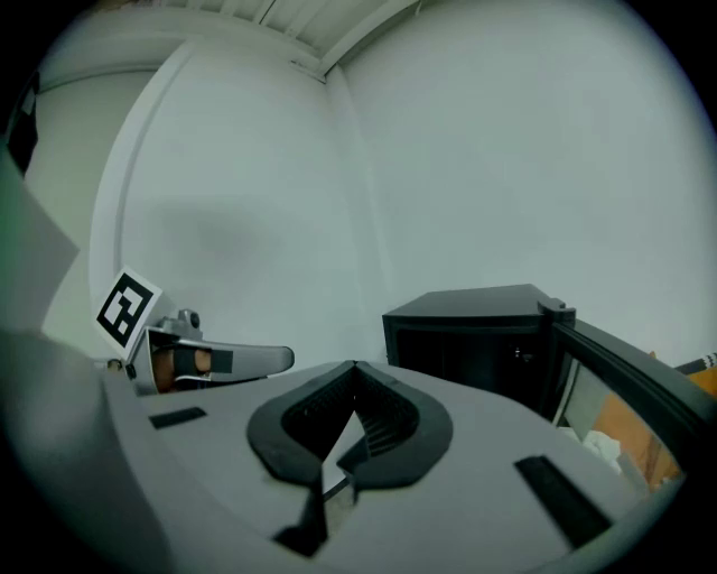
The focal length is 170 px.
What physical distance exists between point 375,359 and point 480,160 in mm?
985

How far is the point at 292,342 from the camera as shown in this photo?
1.945 ft

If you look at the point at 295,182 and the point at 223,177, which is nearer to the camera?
the point at 223,177

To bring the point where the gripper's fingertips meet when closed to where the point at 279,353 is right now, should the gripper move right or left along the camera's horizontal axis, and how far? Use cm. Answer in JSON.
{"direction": "left", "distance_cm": 6.6}

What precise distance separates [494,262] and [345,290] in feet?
2.030

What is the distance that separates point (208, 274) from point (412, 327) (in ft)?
1.969

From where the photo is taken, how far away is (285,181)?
61.3 centimetres

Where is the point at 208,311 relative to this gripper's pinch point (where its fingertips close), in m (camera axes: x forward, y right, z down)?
(0.306, -0.446, 0.032)

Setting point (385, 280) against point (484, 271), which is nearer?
point (484, 271)

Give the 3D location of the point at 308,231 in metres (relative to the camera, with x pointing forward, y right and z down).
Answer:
(0.679, -0.208, -0.218)

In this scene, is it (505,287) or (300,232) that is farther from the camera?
(300,232)

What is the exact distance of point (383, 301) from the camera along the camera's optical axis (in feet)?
2.525

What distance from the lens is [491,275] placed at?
0.507m

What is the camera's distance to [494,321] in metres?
0.253

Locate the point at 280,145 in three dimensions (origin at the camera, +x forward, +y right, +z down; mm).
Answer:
(596, -349, -621)

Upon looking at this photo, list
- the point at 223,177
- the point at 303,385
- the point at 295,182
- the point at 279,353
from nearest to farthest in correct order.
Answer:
the point at 303,385
the point at 279,353
the point at 223,177
the point at 295,182

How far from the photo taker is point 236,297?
1.567ft

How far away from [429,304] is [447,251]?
268 mm

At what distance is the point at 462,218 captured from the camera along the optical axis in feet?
1.782

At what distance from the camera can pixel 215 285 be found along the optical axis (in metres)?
0.434

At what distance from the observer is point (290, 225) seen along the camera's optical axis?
0.626 meters

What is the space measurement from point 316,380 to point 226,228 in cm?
61.2

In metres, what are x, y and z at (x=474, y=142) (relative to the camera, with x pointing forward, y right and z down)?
(0.443, 0.431, -0.520)

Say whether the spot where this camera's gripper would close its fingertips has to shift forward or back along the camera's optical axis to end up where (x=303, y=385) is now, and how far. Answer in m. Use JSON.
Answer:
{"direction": "back", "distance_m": 0.034}

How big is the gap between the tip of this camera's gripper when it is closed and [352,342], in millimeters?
718

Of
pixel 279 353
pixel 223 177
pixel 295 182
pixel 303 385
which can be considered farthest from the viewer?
pixel 295 182

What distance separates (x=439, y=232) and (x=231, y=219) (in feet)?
2.491
